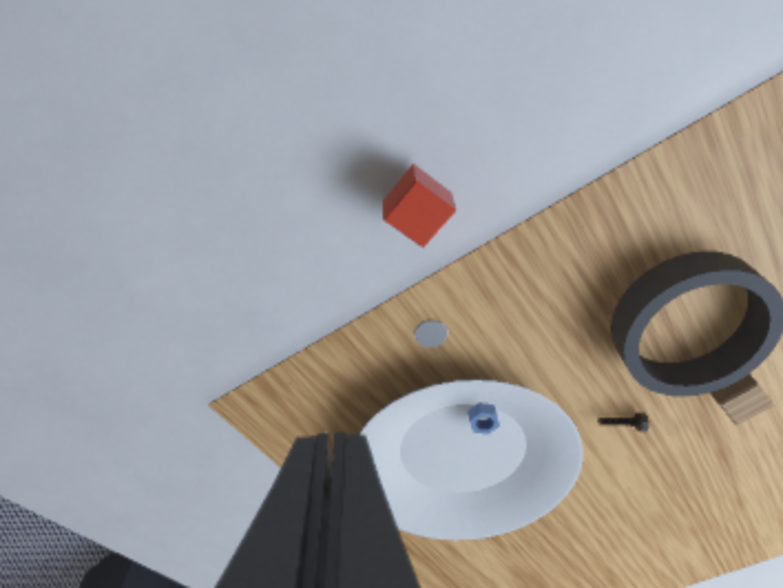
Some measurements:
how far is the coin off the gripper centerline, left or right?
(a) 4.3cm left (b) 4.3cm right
b
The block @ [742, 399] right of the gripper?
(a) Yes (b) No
a
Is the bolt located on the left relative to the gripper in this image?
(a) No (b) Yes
a
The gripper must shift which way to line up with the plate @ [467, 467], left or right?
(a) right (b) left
a
